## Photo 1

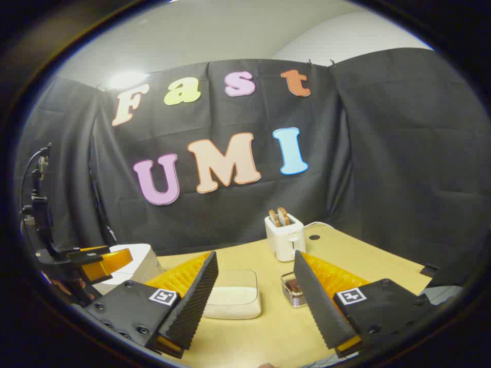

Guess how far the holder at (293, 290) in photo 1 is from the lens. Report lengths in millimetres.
85 millimeters.
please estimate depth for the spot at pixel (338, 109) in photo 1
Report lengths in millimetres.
248 millimeters.
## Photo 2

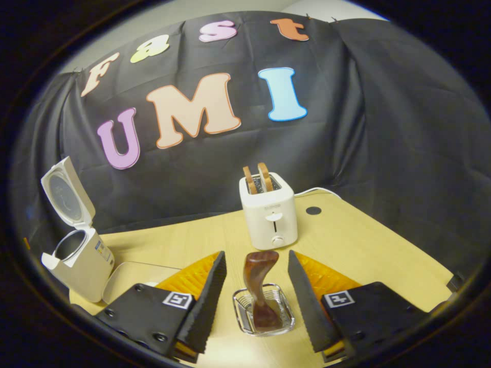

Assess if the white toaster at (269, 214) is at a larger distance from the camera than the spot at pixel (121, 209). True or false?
False.
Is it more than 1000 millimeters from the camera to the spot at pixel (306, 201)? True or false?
False.
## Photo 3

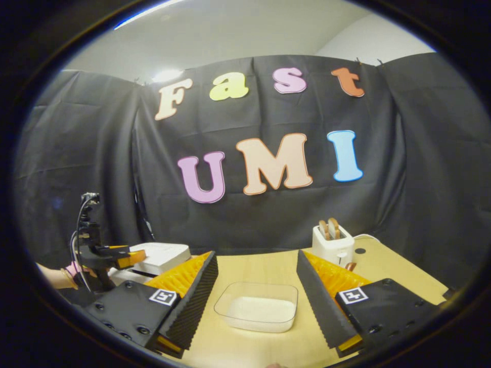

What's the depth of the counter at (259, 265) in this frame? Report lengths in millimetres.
627 millimeters.
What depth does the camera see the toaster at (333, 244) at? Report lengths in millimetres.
431 millimeters.
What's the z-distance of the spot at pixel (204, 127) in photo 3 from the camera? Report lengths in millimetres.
837 millimeters.
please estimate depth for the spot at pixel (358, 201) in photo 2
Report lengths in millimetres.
728 millimeters.
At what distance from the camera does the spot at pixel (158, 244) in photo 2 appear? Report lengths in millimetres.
501 millimeters.
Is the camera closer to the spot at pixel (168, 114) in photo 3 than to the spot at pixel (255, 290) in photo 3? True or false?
False.
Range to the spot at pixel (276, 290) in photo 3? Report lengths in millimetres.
413 millimeters.
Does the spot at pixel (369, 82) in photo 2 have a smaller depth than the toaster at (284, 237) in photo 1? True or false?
False.
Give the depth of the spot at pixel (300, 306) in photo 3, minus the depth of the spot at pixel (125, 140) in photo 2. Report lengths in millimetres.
-251 millimeters.
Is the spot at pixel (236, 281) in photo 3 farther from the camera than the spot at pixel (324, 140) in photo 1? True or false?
True.
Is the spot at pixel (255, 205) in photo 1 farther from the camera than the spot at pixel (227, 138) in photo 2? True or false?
False.
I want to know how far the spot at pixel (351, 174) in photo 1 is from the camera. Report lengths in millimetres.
250 millimeters.
